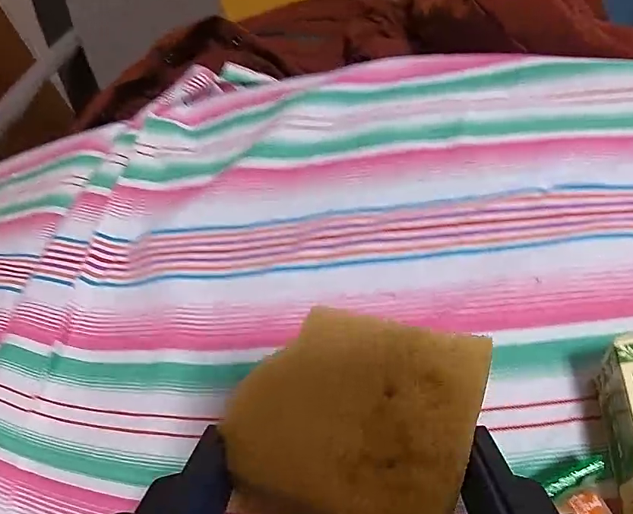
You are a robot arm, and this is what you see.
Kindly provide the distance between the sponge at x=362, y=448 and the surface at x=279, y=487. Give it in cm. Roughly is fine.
2 cm.
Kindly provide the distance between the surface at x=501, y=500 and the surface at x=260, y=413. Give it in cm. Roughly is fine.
6 cm.
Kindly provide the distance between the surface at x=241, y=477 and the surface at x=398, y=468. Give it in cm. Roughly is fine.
4 cm.
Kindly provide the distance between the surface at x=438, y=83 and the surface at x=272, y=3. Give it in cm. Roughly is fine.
61 cm.
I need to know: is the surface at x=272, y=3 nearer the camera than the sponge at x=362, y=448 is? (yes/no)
No.
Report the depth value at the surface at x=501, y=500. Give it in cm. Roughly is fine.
8 cm.
